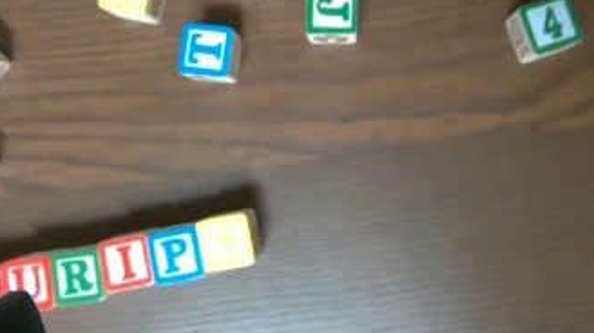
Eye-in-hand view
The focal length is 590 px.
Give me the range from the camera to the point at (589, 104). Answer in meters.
About 0.353 meters.
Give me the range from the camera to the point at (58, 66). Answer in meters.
About 0.389 meters.
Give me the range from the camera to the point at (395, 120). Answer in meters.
About 0.366 meters.
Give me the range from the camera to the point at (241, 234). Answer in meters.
About 0.346 meters.
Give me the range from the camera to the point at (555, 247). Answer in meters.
About 0.357 meters.
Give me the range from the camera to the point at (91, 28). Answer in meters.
About 0.386 meters.
